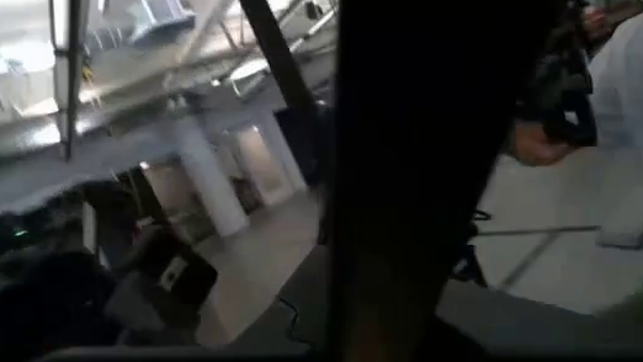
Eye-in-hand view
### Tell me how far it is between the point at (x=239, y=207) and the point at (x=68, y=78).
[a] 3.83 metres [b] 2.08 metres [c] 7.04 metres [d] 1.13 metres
b

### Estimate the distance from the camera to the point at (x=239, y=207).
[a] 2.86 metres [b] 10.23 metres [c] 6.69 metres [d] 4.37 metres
d

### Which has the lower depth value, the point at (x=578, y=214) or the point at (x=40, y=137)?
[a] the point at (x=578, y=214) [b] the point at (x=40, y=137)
a

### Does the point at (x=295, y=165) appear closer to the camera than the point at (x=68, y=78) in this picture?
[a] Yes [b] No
b

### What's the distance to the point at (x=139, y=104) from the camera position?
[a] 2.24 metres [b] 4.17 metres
b

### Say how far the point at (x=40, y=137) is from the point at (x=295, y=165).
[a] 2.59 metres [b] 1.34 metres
a

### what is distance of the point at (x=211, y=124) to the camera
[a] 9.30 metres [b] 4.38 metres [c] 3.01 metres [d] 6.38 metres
b

